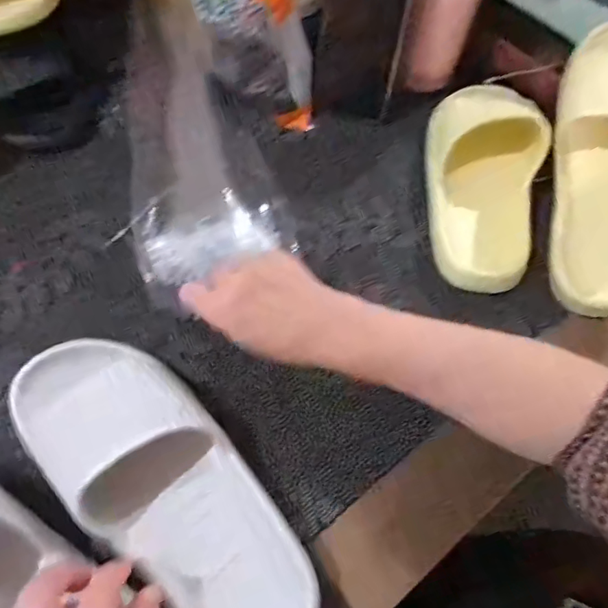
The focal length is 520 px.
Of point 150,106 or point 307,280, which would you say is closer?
point 307,280

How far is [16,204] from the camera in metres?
0.485

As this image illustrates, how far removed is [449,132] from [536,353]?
0.257 meters

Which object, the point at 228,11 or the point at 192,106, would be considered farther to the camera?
the point at 192,106

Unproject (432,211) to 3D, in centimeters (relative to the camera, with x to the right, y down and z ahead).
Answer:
(11.8, -8.3, 48.1)

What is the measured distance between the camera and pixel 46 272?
0.448 metres

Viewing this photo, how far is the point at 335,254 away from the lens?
1.539 feet

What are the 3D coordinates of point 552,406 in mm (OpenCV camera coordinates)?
(168, 70, 347)

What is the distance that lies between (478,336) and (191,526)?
0.767ft

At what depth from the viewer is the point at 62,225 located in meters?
0.472

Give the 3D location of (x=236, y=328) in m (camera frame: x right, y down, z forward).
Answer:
(-0.049, 0.018, 0.374)

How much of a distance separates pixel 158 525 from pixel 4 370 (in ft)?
0.623

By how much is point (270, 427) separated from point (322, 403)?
0.146 ft

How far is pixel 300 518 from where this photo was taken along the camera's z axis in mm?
355

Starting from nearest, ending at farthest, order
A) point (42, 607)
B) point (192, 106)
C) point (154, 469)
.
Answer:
point (42, 607), point (154, 469), point (192, 106)

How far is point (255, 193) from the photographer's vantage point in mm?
493

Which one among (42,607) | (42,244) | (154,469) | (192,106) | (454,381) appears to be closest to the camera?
(42,607)

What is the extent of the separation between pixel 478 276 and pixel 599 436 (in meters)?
0.176

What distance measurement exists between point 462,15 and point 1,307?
512mm

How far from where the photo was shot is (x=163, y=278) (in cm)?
42.2

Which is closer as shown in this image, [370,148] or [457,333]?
[457,333]

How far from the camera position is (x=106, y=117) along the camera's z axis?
0.536 m

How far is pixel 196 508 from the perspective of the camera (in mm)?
327
